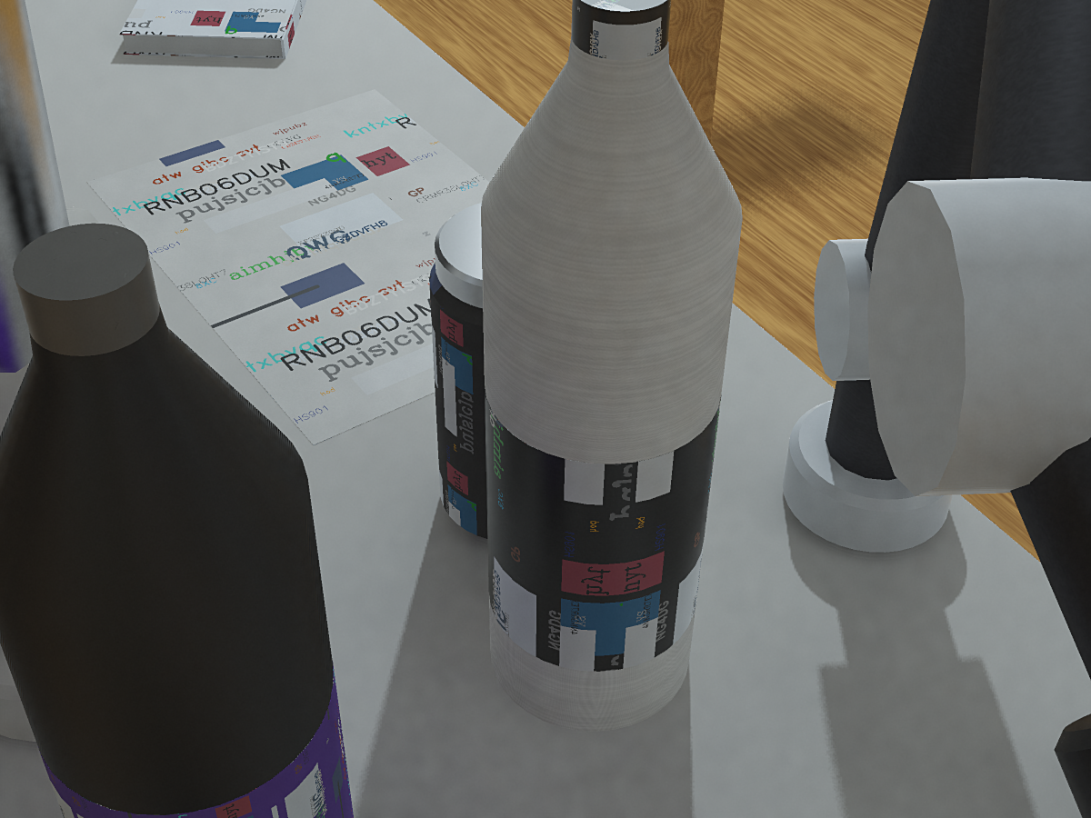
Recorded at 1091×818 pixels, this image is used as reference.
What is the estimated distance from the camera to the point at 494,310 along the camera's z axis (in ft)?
1.629

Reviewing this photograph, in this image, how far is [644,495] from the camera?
52.4 centimetres

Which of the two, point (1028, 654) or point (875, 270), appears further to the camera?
point (1028, 654)

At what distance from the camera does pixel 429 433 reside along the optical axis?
2.462 feet

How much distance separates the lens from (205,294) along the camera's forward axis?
2.743 ft

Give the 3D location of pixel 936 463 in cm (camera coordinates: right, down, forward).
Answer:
(7.3, 1.0, 27.3)

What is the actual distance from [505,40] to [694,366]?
2.194 meters

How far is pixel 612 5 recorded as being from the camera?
431 mm

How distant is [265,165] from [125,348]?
0.627 metres

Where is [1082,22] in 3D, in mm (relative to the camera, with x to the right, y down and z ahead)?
(111, -80, 302)

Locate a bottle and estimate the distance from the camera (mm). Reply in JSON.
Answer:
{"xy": [603, 375], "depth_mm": 484}

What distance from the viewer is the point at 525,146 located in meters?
0.469

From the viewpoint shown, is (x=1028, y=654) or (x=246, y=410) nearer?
(x=246, y=410)

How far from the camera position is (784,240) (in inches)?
84.09

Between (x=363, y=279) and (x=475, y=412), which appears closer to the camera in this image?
(x=475, y=412)

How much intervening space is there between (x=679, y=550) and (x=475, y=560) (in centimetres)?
15.4

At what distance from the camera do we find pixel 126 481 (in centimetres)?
34.4

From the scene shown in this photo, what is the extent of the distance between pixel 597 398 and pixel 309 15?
701mm
